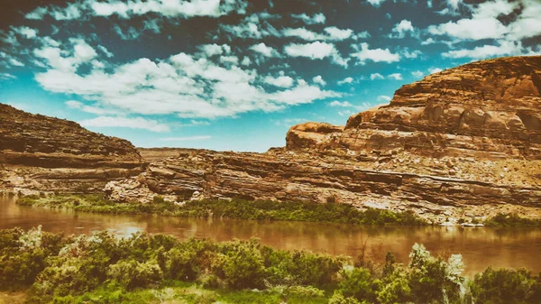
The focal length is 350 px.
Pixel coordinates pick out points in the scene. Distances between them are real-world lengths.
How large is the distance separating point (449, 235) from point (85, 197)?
51.9m

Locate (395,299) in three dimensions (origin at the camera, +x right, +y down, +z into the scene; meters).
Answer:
(4.90, 5.80, 13.84)

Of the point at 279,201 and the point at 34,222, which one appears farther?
the point at 279,201

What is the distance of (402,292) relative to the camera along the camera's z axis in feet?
46.4

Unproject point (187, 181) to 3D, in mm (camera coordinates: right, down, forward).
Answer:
(-12151, 4335, 51438)

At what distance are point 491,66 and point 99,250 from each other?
66.0 m

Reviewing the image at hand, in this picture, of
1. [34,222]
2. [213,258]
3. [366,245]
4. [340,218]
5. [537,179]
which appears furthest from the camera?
[537,179]

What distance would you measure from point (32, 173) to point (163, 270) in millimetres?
61661

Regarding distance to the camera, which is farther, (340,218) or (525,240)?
(340,218)

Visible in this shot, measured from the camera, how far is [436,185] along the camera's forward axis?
143 ft

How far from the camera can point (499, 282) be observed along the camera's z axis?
1533 centimetres

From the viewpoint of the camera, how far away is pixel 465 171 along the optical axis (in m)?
48.0

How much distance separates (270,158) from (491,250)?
29878mm

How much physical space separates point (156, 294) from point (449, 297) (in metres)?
12.1

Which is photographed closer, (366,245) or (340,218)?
(366,245)

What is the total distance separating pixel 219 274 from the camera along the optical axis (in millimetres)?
17250

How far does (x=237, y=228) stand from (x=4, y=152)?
59666mm

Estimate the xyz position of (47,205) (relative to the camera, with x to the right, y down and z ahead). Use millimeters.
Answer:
(-29490, 7030, 46656)

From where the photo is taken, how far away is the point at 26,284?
52.0 ft

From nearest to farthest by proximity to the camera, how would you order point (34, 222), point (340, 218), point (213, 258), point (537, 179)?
point (213, 258), point (34, 222), point (340, 218), point (537, 179)

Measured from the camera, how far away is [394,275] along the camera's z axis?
1545 centimetres

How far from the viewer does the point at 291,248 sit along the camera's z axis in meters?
24.9

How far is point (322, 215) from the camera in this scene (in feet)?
133
